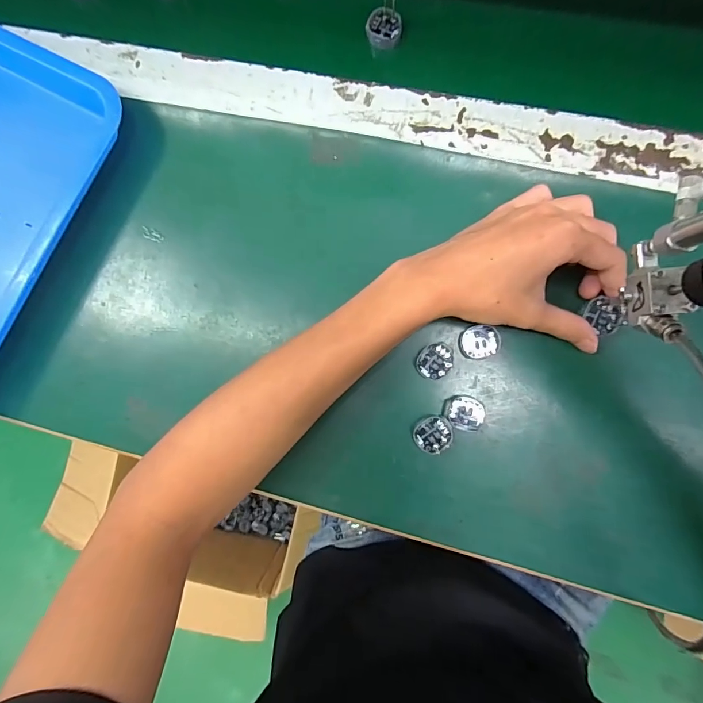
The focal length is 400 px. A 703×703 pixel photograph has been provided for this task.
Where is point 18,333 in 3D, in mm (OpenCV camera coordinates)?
(-287, -16, 349)

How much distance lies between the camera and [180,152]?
0.340m

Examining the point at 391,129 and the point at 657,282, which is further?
the point at 391,129

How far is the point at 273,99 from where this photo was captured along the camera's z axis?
0.333m

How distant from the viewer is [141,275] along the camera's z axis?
0.338 meters

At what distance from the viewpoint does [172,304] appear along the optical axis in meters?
0.336

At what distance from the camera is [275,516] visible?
1.046 metres

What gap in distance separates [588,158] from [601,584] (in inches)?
12.15

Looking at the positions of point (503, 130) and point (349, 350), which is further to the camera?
point (503, 130)

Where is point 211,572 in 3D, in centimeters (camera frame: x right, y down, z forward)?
(-28.8, 45.4, 85.3)

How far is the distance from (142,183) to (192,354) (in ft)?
0.518

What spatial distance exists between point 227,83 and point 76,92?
12.5cm

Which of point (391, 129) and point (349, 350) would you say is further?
point (391, 129)

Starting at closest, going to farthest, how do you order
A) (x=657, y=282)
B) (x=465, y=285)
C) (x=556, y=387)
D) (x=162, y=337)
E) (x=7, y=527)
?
1. (x=657, y=282)
2. (x=465, y=285)
3. (x=556, y=387)
4. (x=162, y=337)
5. (x=7, y=527)

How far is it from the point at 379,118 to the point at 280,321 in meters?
0.184

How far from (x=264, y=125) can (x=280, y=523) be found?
952mm

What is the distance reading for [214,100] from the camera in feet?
1.106

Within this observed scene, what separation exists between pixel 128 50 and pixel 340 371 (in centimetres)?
35.4

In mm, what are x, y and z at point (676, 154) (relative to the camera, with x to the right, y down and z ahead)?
(244, -148, 296)

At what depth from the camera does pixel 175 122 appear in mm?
340

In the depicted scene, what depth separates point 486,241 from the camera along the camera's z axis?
25.8 centimetres

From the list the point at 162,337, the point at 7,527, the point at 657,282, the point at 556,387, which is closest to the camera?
the point at 657,282

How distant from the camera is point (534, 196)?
0.287 metres
